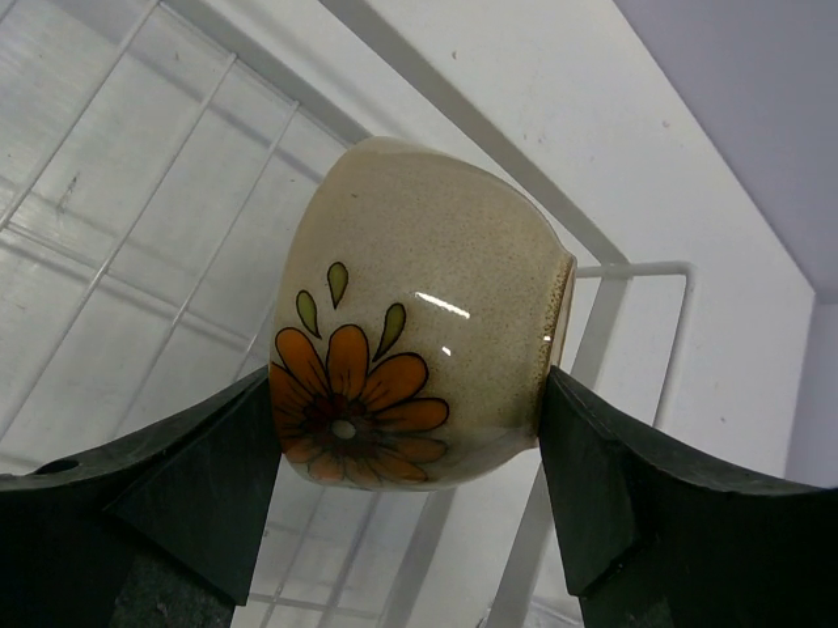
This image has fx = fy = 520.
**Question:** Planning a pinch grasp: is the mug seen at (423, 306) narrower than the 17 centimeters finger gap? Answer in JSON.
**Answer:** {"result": true}

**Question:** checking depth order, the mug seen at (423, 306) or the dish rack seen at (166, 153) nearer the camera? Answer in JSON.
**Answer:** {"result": "mug"}

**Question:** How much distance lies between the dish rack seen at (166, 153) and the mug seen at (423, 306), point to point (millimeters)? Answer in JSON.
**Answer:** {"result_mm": 151}

